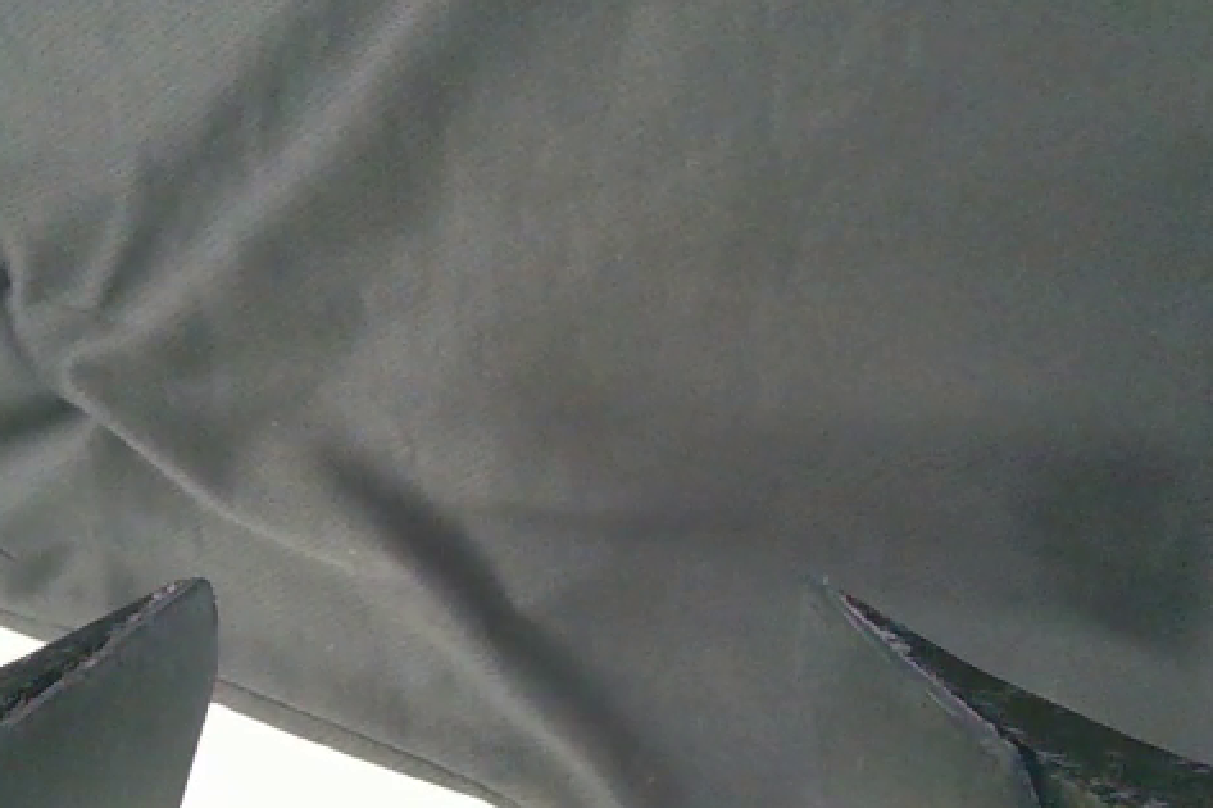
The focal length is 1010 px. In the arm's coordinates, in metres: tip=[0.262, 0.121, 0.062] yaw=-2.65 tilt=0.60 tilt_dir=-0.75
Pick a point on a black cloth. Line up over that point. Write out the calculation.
Black cloth: at (519, 275)
Where the gripper would land: (573, 492)
Offset right in the picture ≈ -0.010 m
Offset up in the picture ≈ 0.042 m
Picture right, in the arm's axes = (cos(yaw), sin(yaw)) = (cos(-2.65), sin(-2.65)) = (-0.882, -0.472)
Picture up, in the arm's axes = (-sin(yaw), cos(yaw)) = (0.472, -0.882)
Move = offset right * picture right + offset up * picture up = -0.010 * (-0.882, -0.472) + 0.042 * (0.472, -0.882) = (0.029, -0.032) m
Target = tip + move = (0.262, 0.121) + (0.029, -0.032) = (0.291, 0.089) m
Length of the move = sqrt(0.029^2 + (-0.032)^2) = 0.043 m
Lined up already (within 0.02 m)? 0.043 >= 0.02, so no
